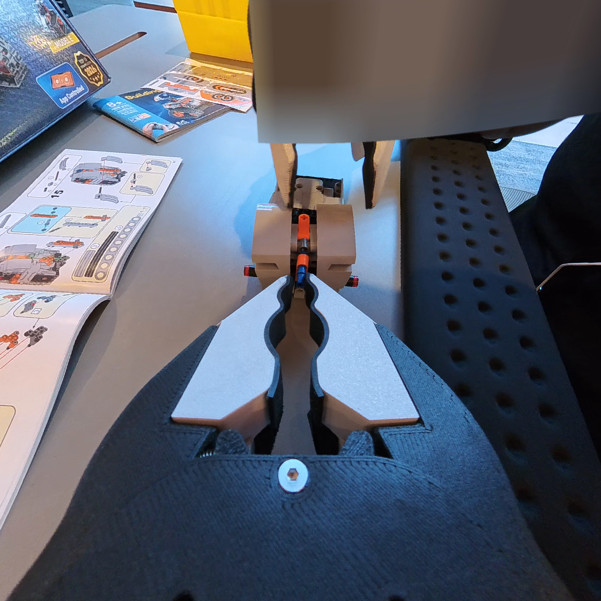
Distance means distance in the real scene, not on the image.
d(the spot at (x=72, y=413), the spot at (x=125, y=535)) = 147 mm
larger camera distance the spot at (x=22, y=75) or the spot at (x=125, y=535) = the spot at (x=22, y=75)
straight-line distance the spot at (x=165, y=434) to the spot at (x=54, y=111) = 380 mm
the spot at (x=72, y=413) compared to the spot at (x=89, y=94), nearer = the spot at (x=72, y=413)
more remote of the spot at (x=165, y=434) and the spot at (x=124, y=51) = the spot at (x=124, y=51)
